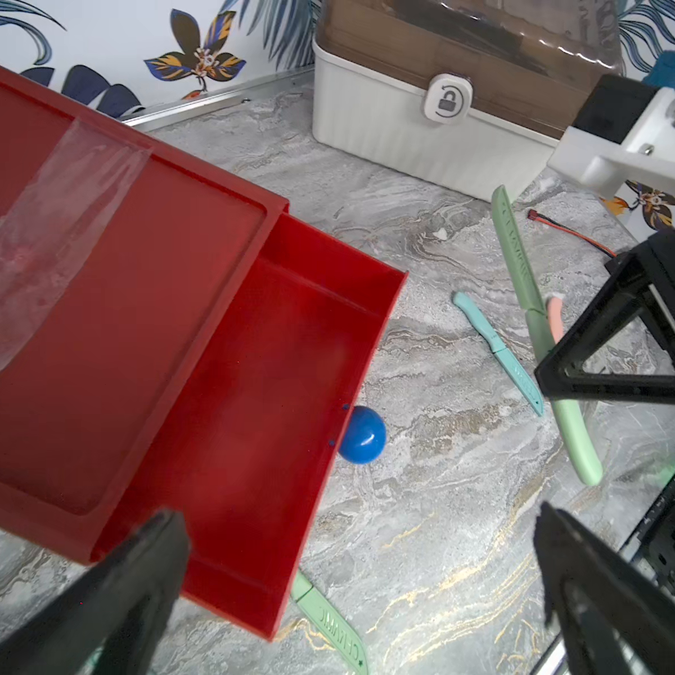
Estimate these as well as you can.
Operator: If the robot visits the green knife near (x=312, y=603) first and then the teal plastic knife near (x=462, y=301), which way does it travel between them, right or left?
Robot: right
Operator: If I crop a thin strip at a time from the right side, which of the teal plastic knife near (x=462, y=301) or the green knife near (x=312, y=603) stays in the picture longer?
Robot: the green knife
